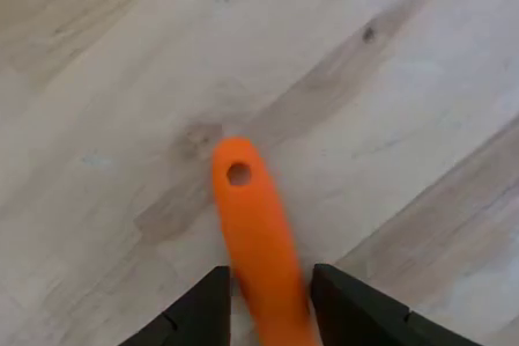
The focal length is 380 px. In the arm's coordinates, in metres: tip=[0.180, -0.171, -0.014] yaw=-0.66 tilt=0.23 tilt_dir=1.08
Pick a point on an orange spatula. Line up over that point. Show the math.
Orange spatula: pixel (260, 266)
Spot straight below the gripper: (268, 277)
Error right in the picture ≈ -0.003 m
Error up in the picture ≈ 0.004 m
Picture right, in the arm's axes = (cos(yaw), sin(yaw)) = (cos(-0.66), sin(-0.66)) = (0.790, -0.613)
Picture up, in the arm's axes = (-sin(yaw), cos(yaw)) = (0.613, 0.790)
Move = error right × picture right + error up × picture up = -0.003 × (0.790, -0.613) + 0.004 × (0.613, 0.790) = (0.000, 0.005) m
Goal = tip + move = (0.180, -0.171) + (0.000, 0.005) = (0.180, -0.166) m
Length of the move = √(0.000² + 0.005²) = 0.005 m
Lined up already (within 0.02 m)? 0.005 < 0.02, so yes
